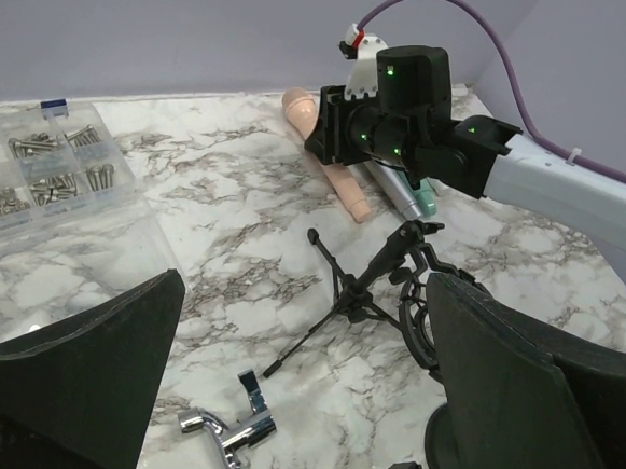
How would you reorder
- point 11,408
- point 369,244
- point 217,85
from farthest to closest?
point 217,85 → point 369,244 → point 11,408

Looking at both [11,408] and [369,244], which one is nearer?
[11,408]

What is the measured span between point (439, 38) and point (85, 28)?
0.58 m

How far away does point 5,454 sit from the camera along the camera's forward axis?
0.228 ft

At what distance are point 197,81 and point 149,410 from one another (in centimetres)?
58.2

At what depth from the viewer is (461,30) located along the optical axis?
77.1 cm

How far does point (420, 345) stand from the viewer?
12.18 inches

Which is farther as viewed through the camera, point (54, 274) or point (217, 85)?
point (217, 85)

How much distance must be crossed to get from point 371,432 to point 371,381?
0.06m

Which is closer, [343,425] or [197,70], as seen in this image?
[343,425]

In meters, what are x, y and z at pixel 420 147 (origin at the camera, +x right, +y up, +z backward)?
(0.113, 0.091, -0.438)

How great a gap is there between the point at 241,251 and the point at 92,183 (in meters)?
0.19

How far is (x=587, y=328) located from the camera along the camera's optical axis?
0.64 metres

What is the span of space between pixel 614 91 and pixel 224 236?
2.338ft

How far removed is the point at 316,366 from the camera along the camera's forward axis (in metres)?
0.47

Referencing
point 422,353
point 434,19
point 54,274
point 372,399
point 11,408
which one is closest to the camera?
point 11,408

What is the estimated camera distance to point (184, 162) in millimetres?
557

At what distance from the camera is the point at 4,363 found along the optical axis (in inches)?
2.88

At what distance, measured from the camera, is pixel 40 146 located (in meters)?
0.48

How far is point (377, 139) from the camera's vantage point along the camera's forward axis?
47.6 centimetres

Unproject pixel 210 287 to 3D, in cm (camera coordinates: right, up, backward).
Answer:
(-11.4, -5.9, -47.6)

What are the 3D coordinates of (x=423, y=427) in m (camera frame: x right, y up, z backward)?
(0.125, -0.216, -0.469)
